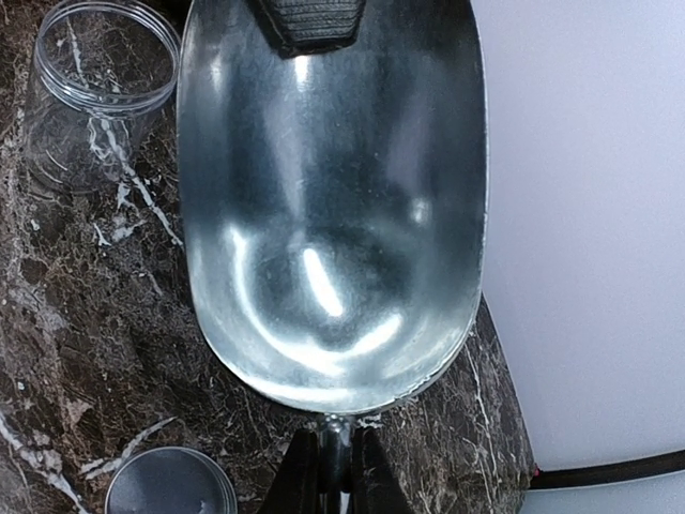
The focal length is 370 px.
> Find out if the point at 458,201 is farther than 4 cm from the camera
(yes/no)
Yes.
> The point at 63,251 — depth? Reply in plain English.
18.3 cm, roughly.
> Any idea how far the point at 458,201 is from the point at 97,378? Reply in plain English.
Straight line: 20.9 cm.
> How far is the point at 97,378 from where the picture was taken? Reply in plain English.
It's 17.7 cm away.
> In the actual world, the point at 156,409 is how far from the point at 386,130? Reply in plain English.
The distance is about 20.6 cm.
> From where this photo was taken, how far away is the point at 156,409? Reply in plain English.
The camera is 19.6 cm from the point at 156,409.
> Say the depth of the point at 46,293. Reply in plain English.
Approximately 16.9 cm.
